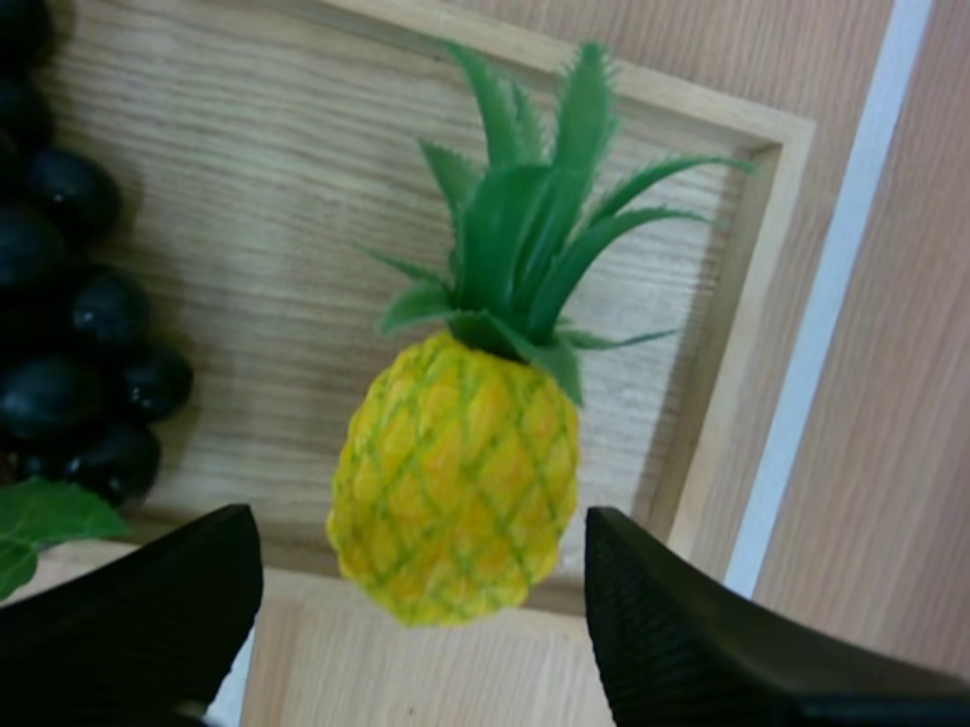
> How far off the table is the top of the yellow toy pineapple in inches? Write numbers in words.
Three inches.
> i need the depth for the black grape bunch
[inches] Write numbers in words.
Five inches.
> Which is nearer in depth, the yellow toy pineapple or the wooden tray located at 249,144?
The yellow toy pineapple.
